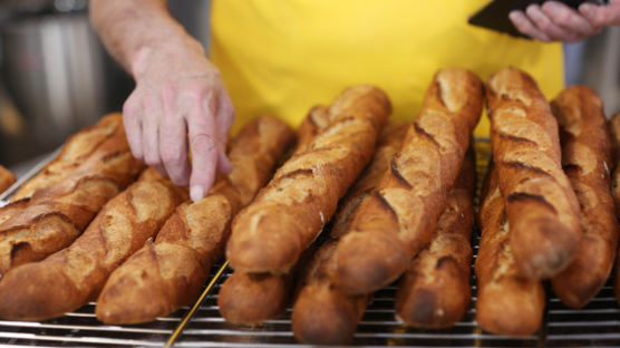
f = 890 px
* **the crusty baguette at pixel (x=412, y=186) width:** 0.058 metres.
* **range to the crusty baguette at pixel (x=412, y=186):** 0.794 metres.
